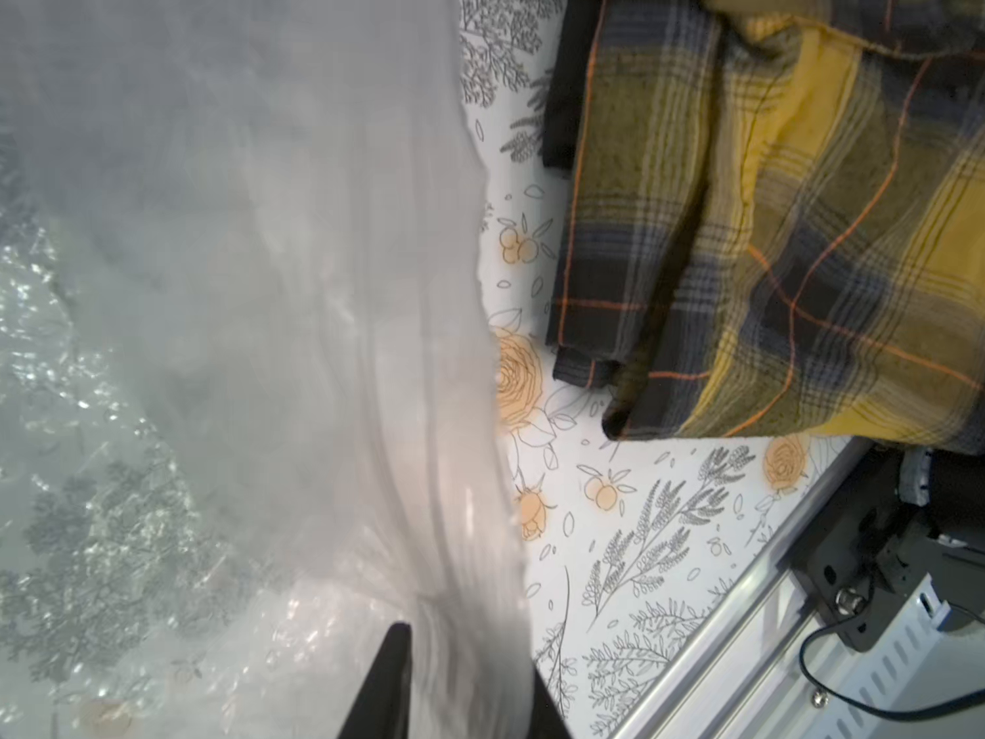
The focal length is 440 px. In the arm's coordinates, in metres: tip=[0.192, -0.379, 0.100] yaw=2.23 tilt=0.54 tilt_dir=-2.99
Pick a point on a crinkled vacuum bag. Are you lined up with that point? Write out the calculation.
Crinkled vacuum bag: at (155, 455)
Where the gripper would land: (386, 531)
Gap right in the picture ≈ -0.078 m
Gap up in the picture ≈ 0.030 m
Picture right, in the arm's axes = (cos(yaw), sin(yaw)) = (cos(2.23), sin(2.23)) = (-0.612, 0.790)
Picture up, in the arm's axes = (-sin(yaw), cos(yaw)) = (-0.790, -0.612)
Move = gap right × picture right + gap up × picture up = -0.078 × (-0.612, 0.790) + 0.030 × (-0.790, -0.612) = (0.024, -0.080) m
New position = tip + move = (0.192, -0.379) + (0.024, -0.080) = (0.216, -0.459) m
Length of the move = √(0.024² + (-0.080)²) = 0.084 m
Lined up (within 0.02 m)? 0.084 ≥ 0.02, so no
